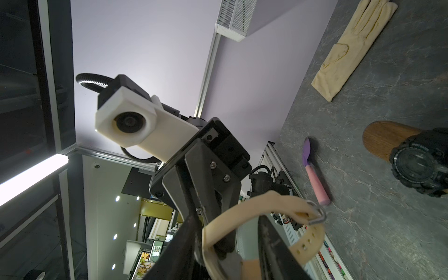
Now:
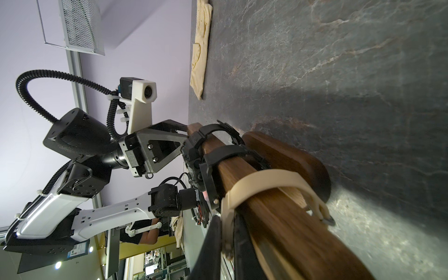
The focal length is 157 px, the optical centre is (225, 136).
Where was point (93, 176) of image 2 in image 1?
moved
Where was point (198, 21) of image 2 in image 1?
[356, 21]
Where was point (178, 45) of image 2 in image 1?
[303, 44]
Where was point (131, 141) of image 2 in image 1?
moved
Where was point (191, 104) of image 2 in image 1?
[299, 104]
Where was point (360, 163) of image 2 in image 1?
out of view
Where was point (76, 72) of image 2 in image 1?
[212, 51]
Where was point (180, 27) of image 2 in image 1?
[312, 26]
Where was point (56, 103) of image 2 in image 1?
[190, 73]
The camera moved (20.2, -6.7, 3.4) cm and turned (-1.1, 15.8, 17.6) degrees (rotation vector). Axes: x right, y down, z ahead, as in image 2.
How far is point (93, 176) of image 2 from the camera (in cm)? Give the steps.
Same point in image 1: it moved, so can't triangulate
Estimated depth ≈ 27.3 cm
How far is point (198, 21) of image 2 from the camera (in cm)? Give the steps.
Same point in image 1: (356, 21)
Lens distortion: small, but non-square pixels can throw off triangulation
Estimated depth ≈ 45.6 cm
